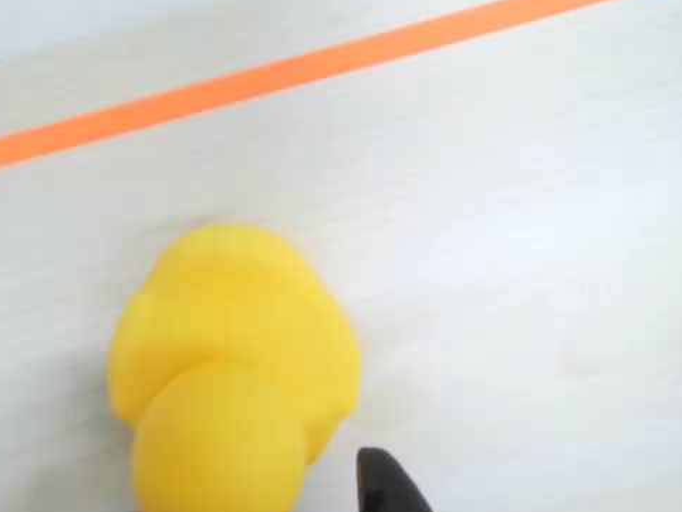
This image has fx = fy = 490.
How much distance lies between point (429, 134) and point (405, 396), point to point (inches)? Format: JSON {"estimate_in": 3.4}
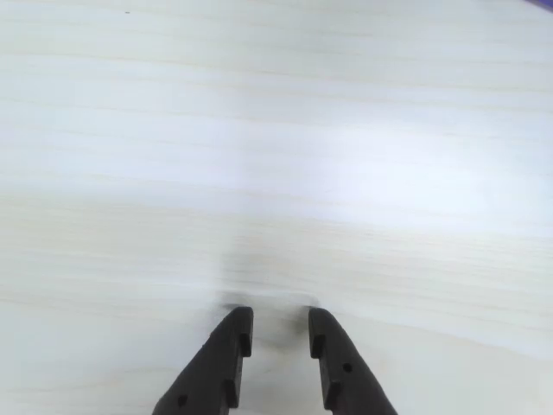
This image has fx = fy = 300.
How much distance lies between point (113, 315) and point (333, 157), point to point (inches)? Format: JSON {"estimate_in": 4.7}
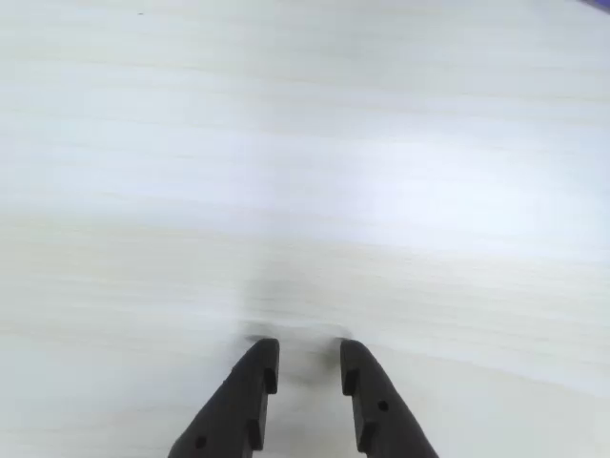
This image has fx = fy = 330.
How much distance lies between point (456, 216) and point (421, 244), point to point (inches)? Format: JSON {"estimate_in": 0.6}
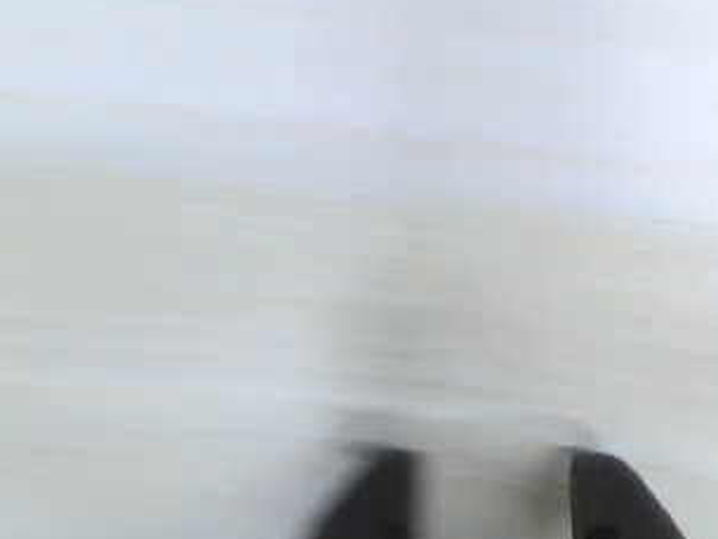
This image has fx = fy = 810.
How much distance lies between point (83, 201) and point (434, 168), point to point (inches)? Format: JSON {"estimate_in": 2.2}
